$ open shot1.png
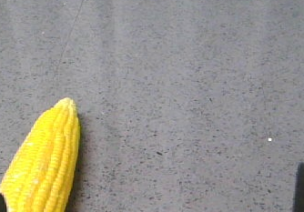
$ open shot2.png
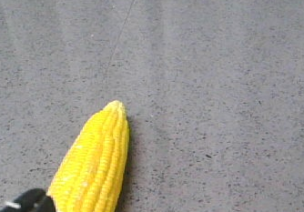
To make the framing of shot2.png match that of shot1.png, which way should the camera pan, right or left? right
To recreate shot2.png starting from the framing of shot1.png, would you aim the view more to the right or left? left
